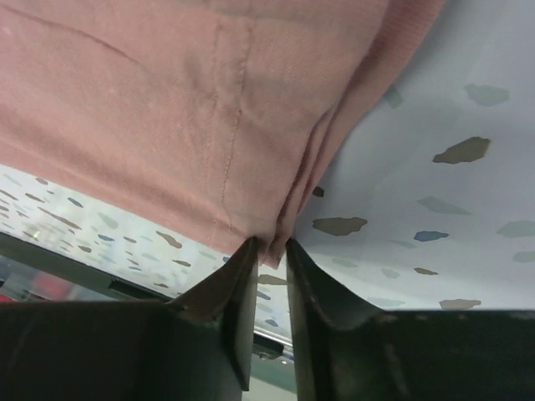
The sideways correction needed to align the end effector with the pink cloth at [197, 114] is 20 millimeters left.
